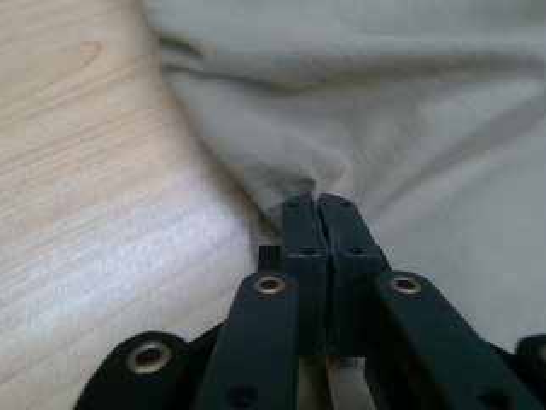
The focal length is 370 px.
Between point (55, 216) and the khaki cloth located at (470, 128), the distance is 136mm.
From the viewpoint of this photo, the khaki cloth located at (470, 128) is 122mm away.
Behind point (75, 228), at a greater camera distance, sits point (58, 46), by 30mm.
